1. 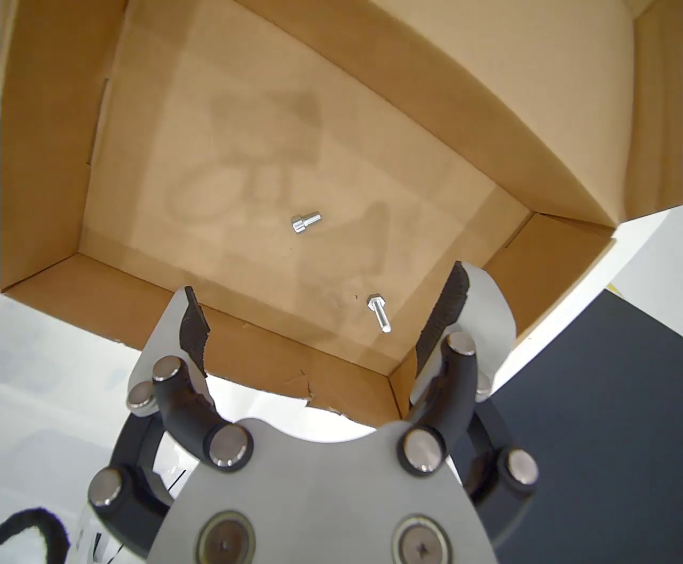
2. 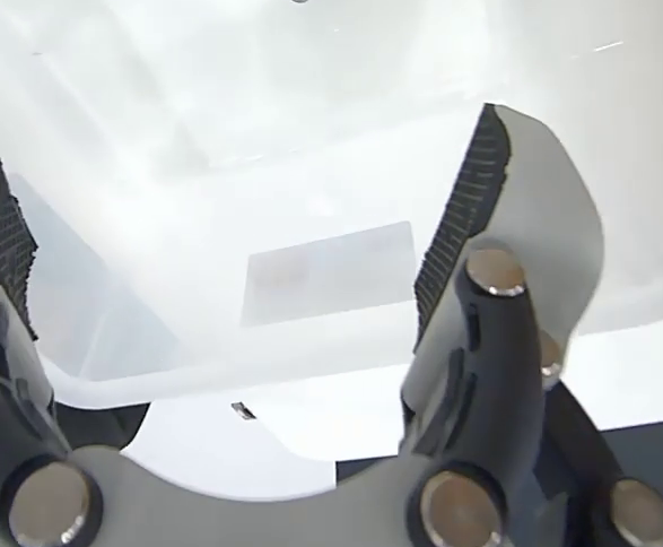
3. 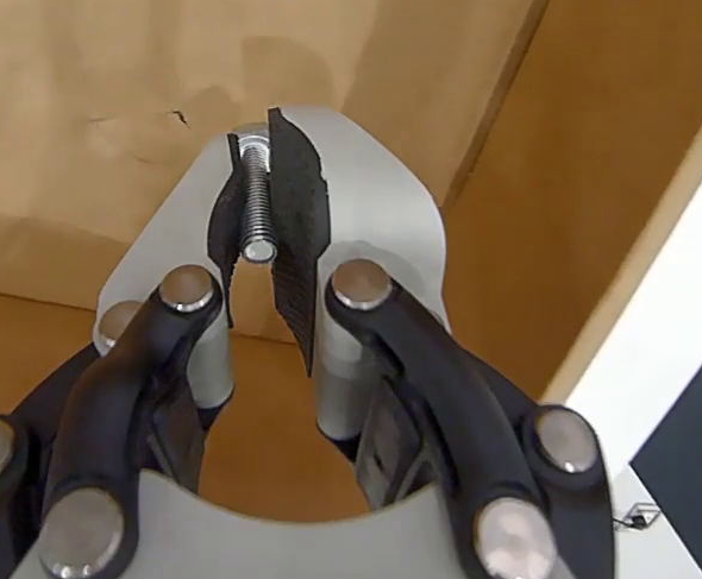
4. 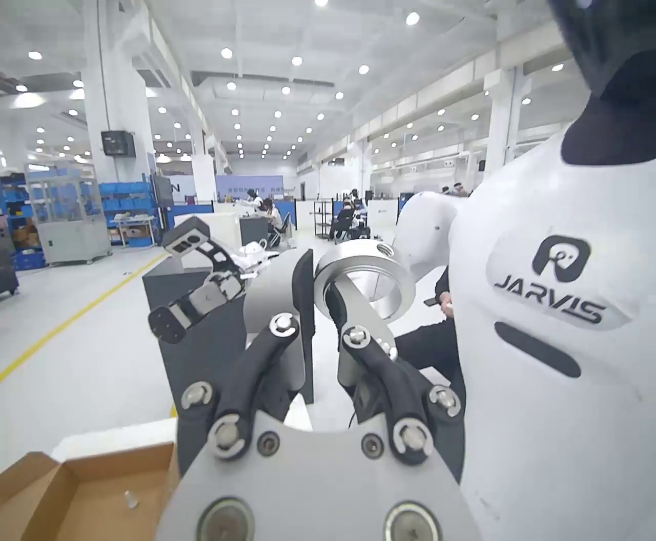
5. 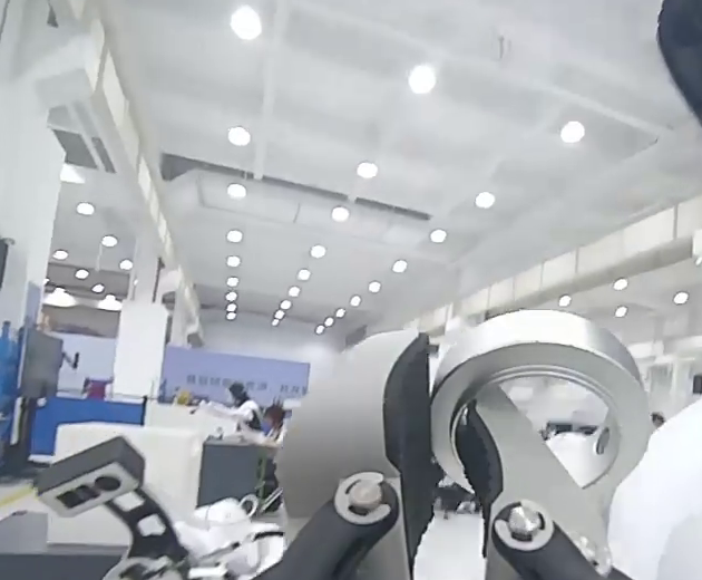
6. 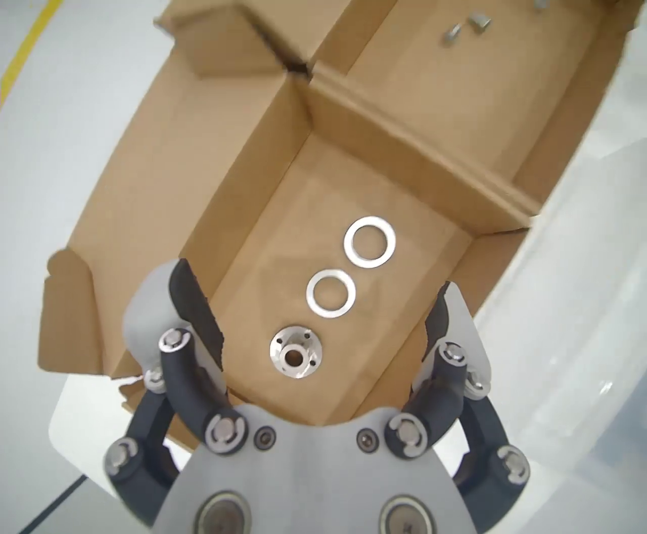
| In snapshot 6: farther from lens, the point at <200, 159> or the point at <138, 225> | The point at <138, 225> |
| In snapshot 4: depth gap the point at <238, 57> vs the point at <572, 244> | 561 centimeters |
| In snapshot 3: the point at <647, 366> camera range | 24 centimeters |
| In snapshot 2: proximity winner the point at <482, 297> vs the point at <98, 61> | The point at <482, 297> |
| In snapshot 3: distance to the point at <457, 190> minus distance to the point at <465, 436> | 10 centimeters |
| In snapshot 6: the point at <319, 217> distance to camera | 25 centimeters |
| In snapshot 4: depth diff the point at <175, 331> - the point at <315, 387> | -132 centimeters |
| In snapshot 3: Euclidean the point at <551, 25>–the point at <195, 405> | 12 centimeters |
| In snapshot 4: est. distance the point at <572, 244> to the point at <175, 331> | 44 centimeters |
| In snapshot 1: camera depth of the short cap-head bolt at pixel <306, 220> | 19 centimeters |
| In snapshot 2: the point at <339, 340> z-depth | 17 centimeters |
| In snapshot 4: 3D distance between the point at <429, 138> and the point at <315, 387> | 831 centimeters |
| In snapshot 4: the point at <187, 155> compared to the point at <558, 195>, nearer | The point at <558, 195> |
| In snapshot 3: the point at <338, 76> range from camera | 15 centimeters |
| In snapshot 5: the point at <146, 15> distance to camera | 639 centimeters |
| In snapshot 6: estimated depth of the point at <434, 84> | 24 centimeters |
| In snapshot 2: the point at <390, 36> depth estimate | 19 centimeters |
